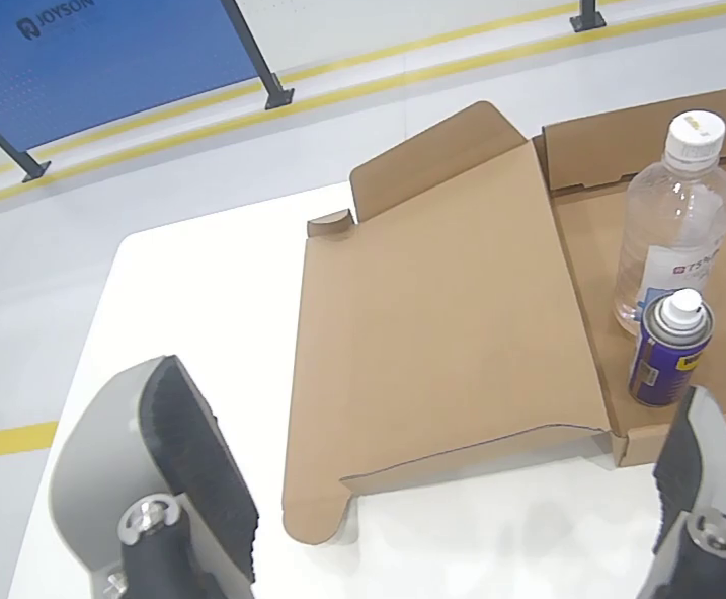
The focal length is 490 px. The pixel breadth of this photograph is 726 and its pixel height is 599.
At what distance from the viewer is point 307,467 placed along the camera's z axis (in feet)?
1.342

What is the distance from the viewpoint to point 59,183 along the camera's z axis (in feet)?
9.207

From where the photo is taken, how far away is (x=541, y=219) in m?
0.411

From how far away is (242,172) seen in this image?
2289mm

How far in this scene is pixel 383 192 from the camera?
21.26 inches

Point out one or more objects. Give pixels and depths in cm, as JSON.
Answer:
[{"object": "open brown cardboard box", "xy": [450, 294], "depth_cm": 42.7}]

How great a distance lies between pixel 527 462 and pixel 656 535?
104 millimetres

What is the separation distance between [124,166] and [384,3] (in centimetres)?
148.4

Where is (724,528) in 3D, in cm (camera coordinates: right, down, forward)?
(6.2, 3.9, 7.1)

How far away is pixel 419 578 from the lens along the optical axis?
0.333m

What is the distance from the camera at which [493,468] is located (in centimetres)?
36.1

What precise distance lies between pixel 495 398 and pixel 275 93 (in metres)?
2.503

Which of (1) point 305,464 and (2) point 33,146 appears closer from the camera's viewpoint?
(1) point 305,464

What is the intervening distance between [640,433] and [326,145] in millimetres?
2089

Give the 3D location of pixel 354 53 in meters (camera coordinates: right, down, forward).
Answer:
(-0.032, -1.159, 2.451)

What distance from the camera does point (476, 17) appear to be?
2266 mm

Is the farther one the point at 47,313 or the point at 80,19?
the point at 80,19

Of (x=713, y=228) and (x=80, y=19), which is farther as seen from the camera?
(x=80, y=19)
